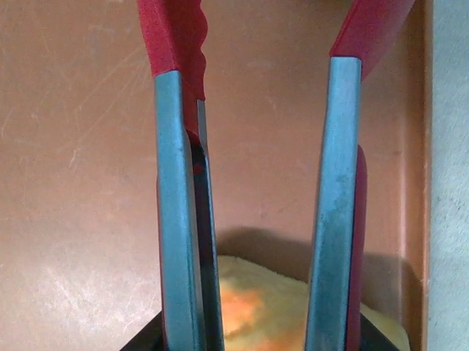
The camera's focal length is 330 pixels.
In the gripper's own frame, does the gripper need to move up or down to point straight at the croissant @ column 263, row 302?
Shift down.
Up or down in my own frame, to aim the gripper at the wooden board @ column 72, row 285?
It's down in the gripper's frame.
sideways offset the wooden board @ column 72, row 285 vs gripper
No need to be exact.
My estimate is 0.10 metres to the left.
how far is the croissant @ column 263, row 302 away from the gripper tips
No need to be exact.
Around 0.05 metres, I'd say.
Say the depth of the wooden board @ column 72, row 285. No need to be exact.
It's 0.17 metres away.
